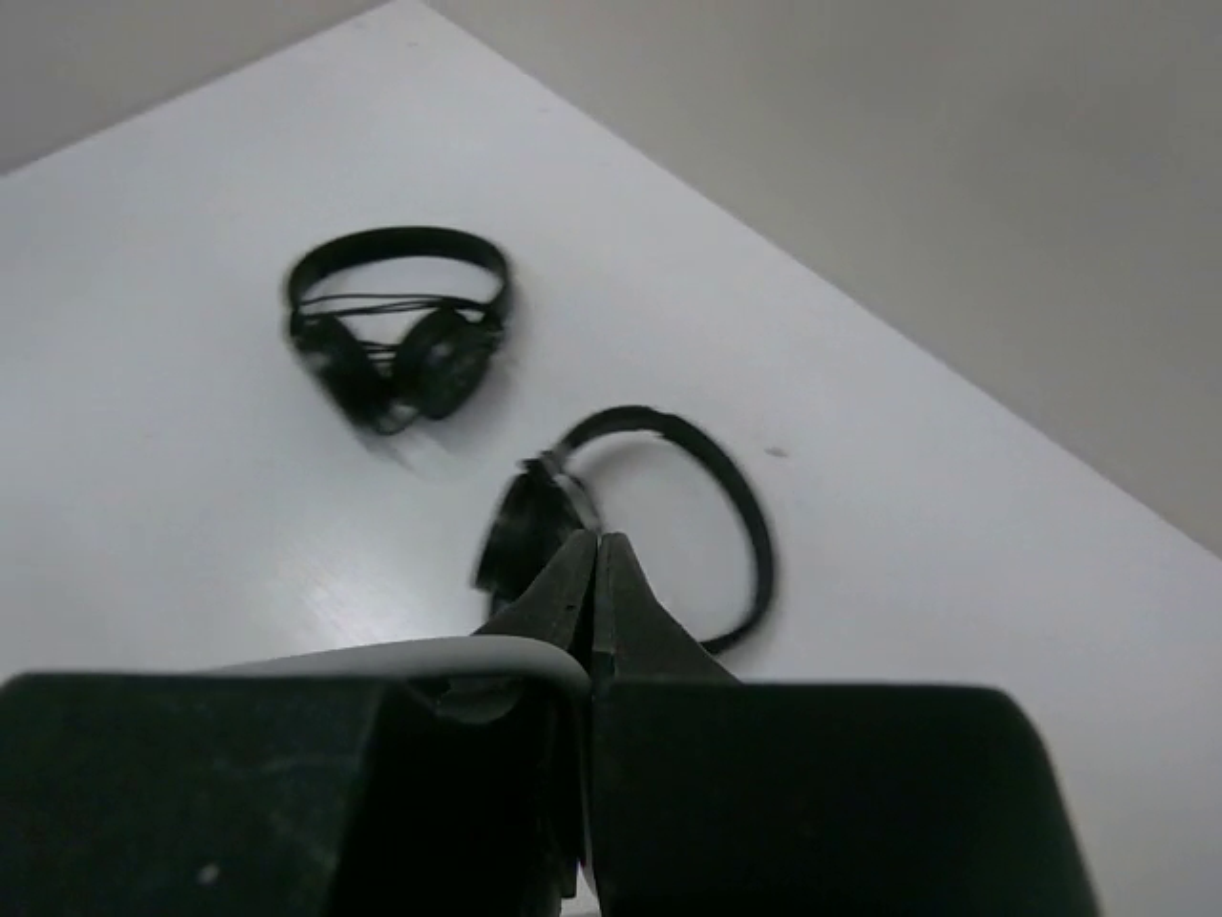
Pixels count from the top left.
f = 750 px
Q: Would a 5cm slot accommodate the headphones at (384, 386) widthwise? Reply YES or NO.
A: NO
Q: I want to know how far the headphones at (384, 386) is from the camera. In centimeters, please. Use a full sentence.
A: The depth of the headphones at (384, 386) is 44.7cm.
